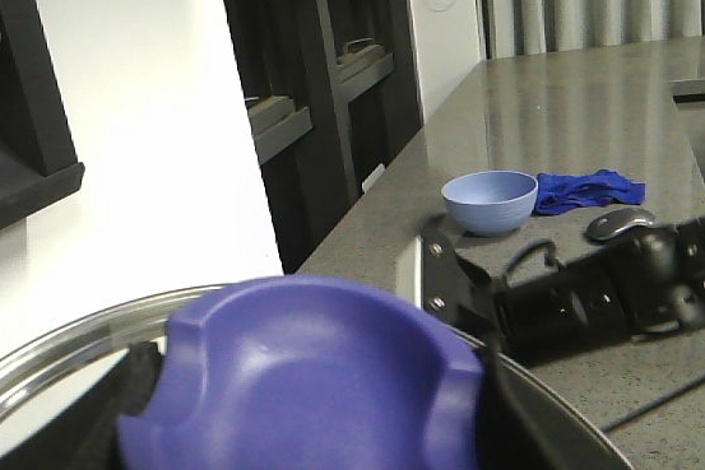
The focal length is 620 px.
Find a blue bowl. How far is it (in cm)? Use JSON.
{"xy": [501, 192], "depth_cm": 99.9}
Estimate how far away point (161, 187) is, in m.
0.691
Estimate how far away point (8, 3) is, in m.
0.438
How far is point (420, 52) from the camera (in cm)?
236.3
